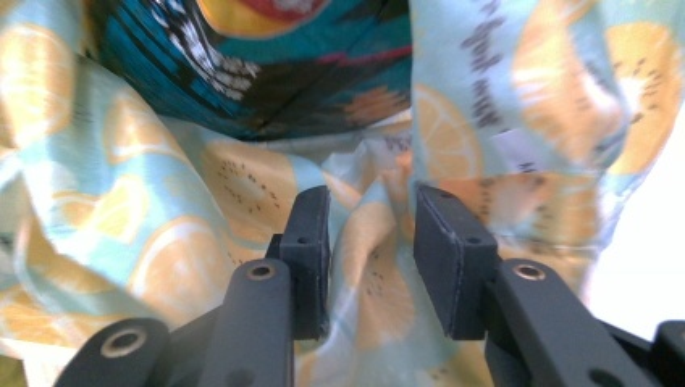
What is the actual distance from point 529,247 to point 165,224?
9.8 cm

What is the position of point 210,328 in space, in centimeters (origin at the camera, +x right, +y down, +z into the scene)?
(-2.5, 2.5, 6.6)

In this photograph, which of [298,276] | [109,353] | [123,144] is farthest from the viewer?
[123,144]

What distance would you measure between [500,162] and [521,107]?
1.8cm

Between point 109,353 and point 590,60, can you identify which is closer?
point 109,353

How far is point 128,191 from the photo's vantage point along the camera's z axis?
93 millimetres

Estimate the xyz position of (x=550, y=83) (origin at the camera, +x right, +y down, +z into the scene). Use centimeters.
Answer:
(5.8, -3.1, 9.8)

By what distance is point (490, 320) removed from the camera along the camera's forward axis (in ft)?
0.237

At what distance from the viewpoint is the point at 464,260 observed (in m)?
0.074

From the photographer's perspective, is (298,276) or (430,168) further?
(430,168)

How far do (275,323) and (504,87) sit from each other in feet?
0.295

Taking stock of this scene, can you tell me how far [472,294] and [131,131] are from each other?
0.326 feet

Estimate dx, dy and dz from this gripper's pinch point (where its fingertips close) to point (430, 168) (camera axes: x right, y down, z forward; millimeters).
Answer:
(17, -14, -9)

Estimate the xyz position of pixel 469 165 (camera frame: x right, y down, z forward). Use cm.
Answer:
(3.8, -0.8, 10.5)

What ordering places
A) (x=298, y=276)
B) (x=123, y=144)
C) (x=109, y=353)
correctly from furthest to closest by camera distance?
1. (x=123, y=144)
2. (x=298, y=276)
3. (x=109, y=353)

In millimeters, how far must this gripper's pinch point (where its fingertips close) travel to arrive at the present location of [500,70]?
57

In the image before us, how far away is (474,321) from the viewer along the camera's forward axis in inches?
3.06

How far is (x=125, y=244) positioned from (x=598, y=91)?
13.3 cm

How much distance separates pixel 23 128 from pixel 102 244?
0.117 feet

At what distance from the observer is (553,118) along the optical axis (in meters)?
0.099

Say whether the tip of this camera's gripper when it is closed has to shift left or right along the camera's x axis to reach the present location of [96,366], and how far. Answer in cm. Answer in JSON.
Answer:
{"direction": "left", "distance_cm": 4.5}

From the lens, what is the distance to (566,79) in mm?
97

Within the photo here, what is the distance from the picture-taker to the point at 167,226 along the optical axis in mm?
91

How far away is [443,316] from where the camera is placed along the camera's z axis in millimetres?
82

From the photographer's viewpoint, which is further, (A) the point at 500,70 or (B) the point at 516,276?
(A) the point at 500,70

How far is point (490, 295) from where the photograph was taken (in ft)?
0.234
